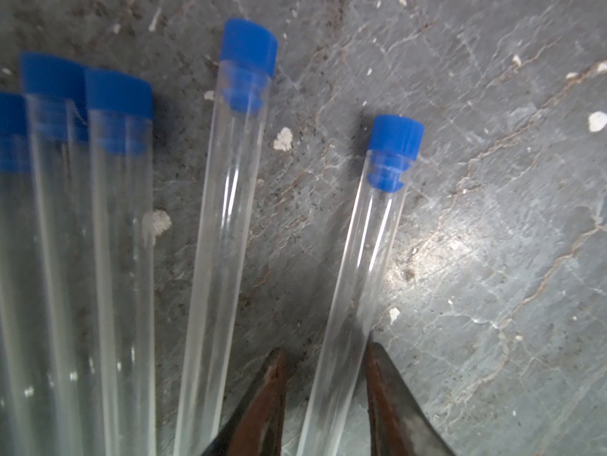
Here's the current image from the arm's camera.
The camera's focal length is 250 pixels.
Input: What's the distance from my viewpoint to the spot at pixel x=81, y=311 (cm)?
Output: 9.7
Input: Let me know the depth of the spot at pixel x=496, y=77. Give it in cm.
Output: 8.0
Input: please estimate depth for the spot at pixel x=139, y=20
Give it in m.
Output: 0.083
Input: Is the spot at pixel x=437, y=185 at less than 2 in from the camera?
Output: nope
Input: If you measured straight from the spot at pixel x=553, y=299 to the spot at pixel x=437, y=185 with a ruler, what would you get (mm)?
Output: 64
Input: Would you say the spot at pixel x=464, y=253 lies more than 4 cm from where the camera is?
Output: yep
